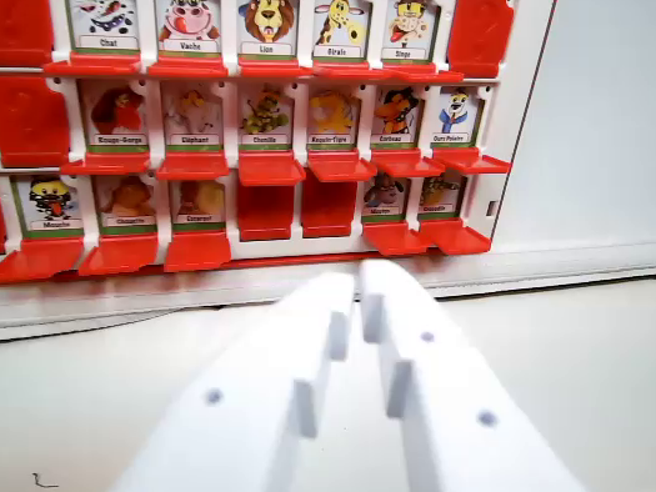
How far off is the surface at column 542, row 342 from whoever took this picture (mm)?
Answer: 266 millimeters
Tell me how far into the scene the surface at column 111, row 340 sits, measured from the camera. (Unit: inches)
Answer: 8.5 inches
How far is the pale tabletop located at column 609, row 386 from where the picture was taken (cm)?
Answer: 26.4 centimeters
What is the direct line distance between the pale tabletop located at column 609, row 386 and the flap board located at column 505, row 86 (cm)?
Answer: 18.6 centimeters
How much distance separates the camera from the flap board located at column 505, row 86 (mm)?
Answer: 210 millimeters
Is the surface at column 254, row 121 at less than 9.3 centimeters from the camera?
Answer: no
